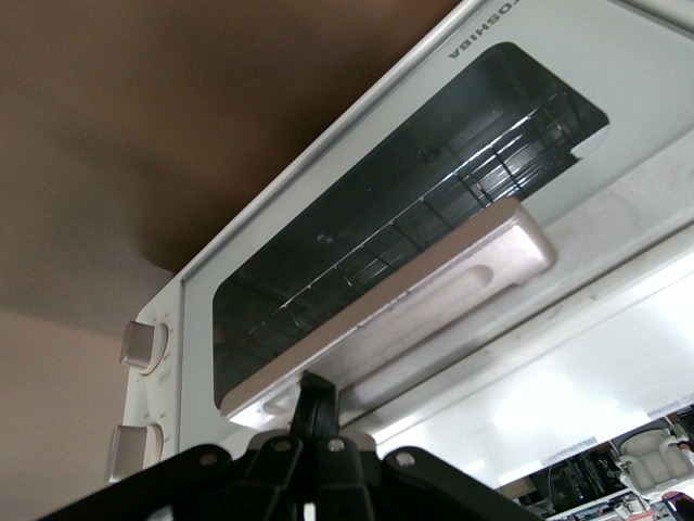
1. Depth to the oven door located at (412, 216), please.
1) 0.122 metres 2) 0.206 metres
2
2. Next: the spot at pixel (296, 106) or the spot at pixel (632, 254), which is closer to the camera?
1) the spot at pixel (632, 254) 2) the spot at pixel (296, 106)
1
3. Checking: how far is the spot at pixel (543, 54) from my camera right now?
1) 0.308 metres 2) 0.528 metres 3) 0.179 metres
3
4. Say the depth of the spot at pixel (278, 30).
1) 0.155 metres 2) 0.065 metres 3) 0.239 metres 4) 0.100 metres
3
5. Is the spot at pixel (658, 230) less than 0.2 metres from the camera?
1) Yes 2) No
1
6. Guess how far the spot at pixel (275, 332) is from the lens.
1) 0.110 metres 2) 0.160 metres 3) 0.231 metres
3
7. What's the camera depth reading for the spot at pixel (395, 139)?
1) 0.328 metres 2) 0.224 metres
2
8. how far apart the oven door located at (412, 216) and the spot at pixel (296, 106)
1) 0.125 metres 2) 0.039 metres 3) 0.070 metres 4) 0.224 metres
1
